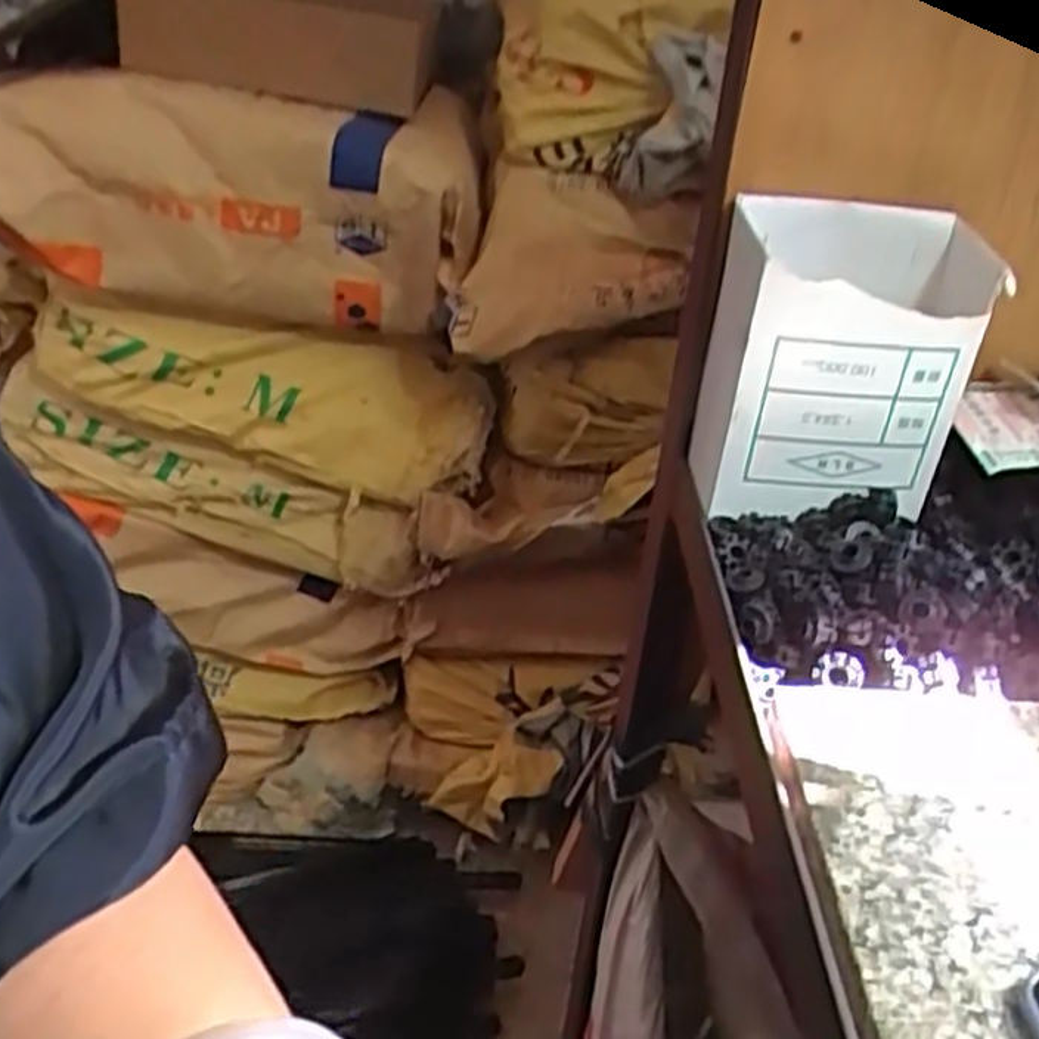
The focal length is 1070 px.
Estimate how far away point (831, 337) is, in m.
0.497
